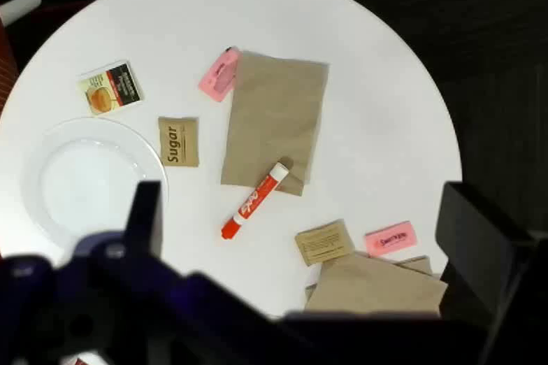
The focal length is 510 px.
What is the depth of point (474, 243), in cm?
14.0
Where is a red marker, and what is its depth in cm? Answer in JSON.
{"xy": [254, 200], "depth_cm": 63.8}
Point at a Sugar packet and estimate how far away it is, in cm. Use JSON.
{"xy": [179, 142], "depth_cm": 63.3}
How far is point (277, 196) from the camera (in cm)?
65.5
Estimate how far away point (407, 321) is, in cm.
9.6
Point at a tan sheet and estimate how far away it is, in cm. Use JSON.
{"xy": [275, 112], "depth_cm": 62.1}
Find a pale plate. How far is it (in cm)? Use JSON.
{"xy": [87, 182], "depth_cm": 64.7}
